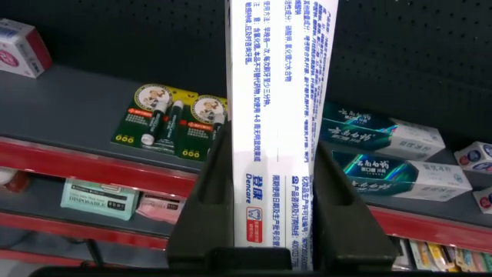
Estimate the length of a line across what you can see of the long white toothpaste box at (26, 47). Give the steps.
Actual size ≈ 6.8 cm
Edge pixels: (26, 25), (26, 75)
Size in the image = 75 - 25 = 50 px
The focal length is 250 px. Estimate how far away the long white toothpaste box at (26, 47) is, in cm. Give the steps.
Depth = focal length · actual size / size in the image = 250 · 6.8 / 50 = 34.0 cm
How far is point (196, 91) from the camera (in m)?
0.435
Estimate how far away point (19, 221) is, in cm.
65.1
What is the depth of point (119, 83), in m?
0.396
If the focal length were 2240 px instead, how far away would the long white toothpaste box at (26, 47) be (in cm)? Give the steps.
Depth = focal length · actual size / size in the image = 2240 · 6.8 / 50 = 304.6 cm
